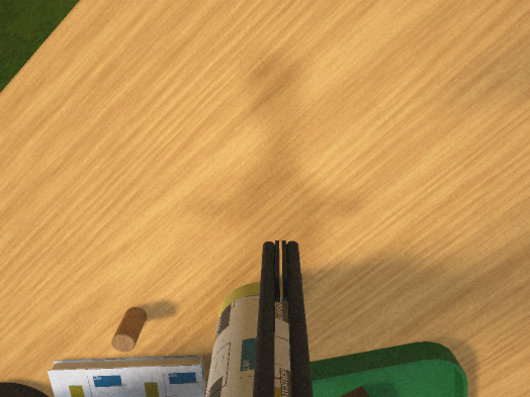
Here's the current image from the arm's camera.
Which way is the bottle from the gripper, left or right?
Left

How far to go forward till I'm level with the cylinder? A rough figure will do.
0.10 metres

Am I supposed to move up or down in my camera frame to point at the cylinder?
Down

